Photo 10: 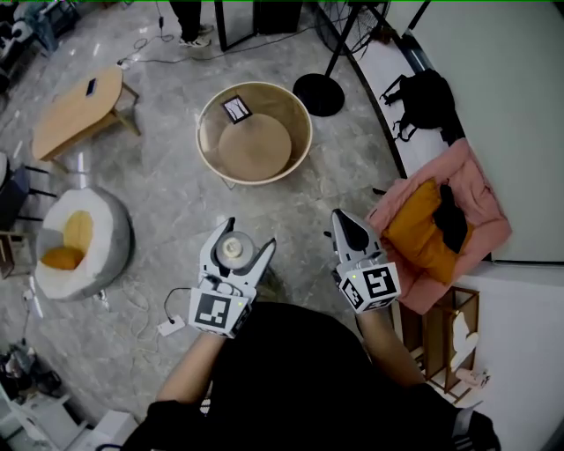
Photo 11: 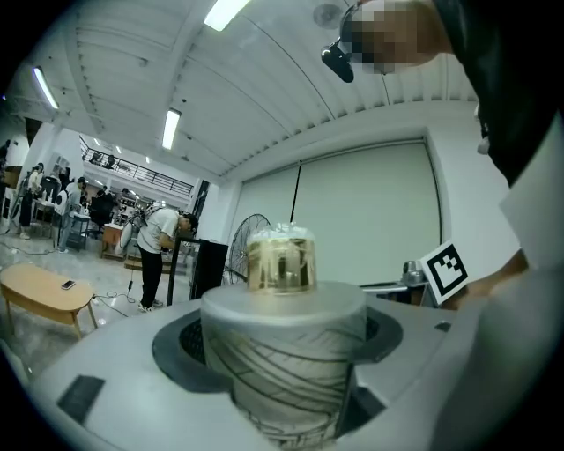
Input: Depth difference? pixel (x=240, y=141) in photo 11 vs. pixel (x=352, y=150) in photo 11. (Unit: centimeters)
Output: 75 cm
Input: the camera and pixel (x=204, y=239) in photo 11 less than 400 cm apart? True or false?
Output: true
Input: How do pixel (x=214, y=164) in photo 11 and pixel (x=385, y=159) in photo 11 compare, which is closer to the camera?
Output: pixel (x=385, y=159) in photo 11
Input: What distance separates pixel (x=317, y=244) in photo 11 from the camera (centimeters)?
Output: 168 cm
